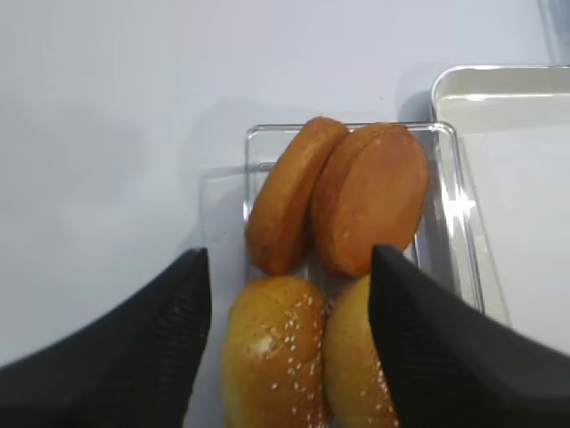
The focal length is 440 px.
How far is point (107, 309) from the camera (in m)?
0.283
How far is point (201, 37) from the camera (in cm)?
34.6
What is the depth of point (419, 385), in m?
0.084
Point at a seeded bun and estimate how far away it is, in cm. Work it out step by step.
Position in the image: (272, 366)
Edge pixels: (223, 352), (320, 352)
Size in the image = 320 - 223 = 97 px
Physical size ~ 4.9 cm
Distance from the camera = focal length * physical size / size in the image = 440 * 4.9 / 97 = 22.2 cm
